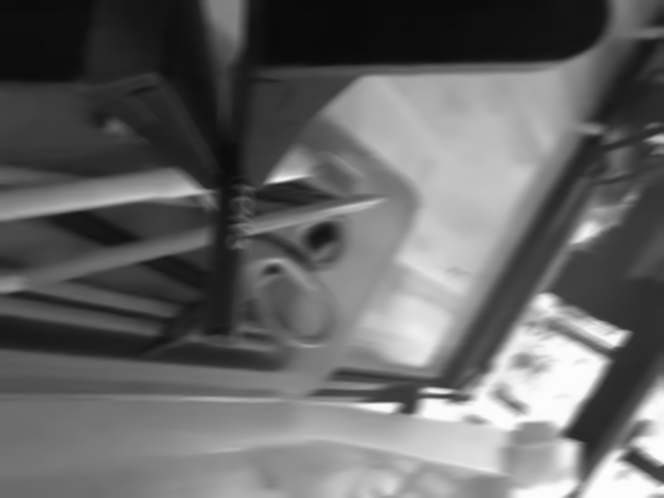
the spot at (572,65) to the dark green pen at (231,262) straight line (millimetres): 445
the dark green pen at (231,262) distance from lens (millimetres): 91
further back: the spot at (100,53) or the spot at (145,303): spot at (145,303)
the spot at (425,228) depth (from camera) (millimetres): 370
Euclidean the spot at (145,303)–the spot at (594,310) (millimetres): 758
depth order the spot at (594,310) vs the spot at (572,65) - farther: spot at (594,310)
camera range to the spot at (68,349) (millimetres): 176
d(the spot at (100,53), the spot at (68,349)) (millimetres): 174
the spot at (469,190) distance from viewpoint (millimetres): 393
